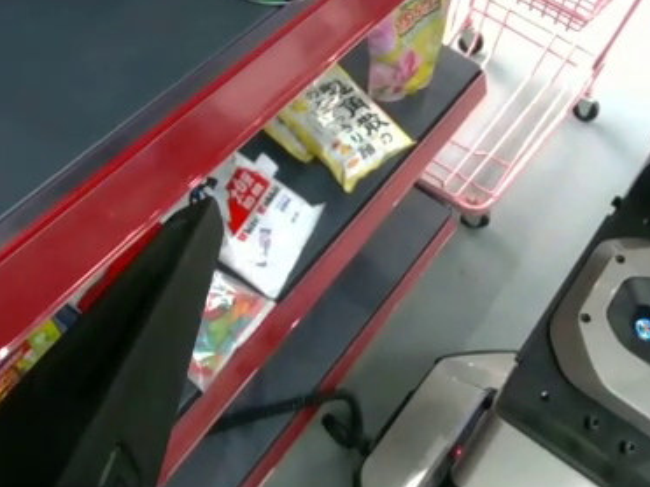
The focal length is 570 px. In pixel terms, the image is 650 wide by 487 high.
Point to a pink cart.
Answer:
[547, 63]

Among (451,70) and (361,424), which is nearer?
(451,70)

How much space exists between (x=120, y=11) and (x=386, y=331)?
3.448ft

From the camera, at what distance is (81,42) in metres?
0.319

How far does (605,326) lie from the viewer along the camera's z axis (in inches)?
14.45

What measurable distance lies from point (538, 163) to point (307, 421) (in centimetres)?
95.0

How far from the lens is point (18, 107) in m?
0.298

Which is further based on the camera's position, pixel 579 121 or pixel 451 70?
pixel 579 121

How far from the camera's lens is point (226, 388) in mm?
668

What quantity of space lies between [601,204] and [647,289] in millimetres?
1218

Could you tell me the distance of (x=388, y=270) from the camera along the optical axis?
117.7cm

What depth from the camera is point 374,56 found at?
2.543ft

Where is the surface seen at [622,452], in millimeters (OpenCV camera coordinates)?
(188, 133, 339)

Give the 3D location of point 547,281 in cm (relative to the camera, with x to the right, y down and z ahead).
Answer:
(55.7, 9.5, 137.5)

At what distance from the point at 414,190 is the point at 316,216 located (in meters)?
0.579

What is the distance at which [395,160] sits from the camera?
80.6 cm

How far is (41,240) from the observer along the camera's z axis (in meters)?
0.272

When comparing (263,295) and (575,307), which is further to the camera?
(263,295)
